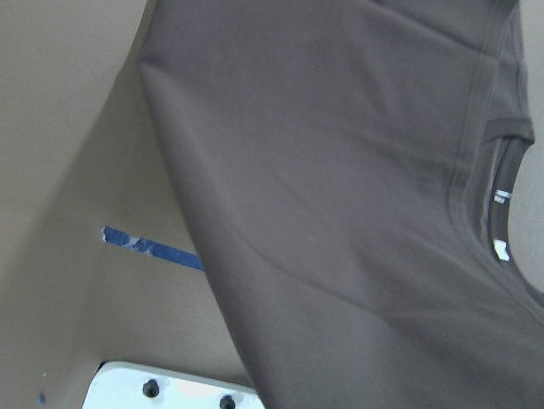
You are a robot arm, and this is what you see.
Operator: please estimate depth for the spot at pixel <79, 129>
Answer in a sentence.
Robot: From the look of it, the spot at pixel <79, 129> is 33.8 cm from the camera.
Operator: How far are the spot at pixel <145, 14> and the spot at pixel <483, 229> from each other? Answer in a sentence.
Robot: The segment joining the spot at pixel <145, 14> and the spot at pixel <483, 229> has a length of 34.6 cm.
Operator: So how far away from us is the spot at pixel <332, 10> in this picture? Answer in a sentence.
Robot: The camera's distance to the spot at pixel <332, 10> comes out to 39.9 cm.
